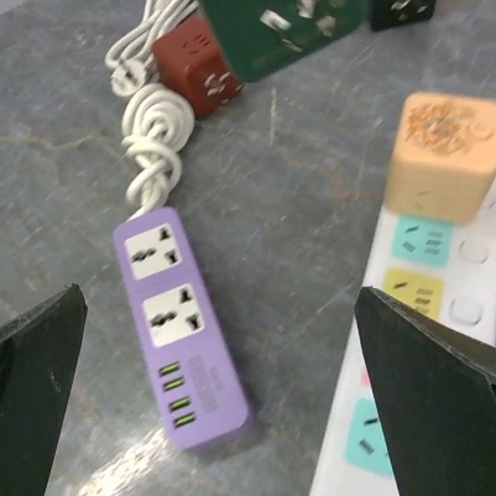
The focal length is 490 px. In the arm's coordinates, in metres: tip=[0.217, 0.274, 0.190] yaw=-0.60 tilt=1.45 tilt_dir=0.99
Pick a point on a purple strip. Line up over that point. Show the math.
Purple strip: at (182, 340)
Where the gripper would land: (268, 428)
Error right in the image: about -0.049 m
Error up in the image: about 0.047 m
Image right, in the arm's axes = (cos(yaw), sin(yaw)) = (cos(-0.60), sin(-0.60)) = (0.825, -0.565)
Image up, in the arm's axes = (-sin(yaw), cos(yaw)) = (0.565, 0.825)
Move = error right * image right + error up * image up = -0.049 * (0.825, -0.565) + 0.047 * (0.565, 0.825) = (-0.014, 0.066) m
Goal = tip + move = (0.217, 0.274) + (-0.014, 0.066) = (0.203, 0.340) m
Distance to move = sqrt((-0.014)^2 + 0.066^2) = 0.067 m
Already lined up (within 0.02 m)? 0.067 >= 0.02, so no
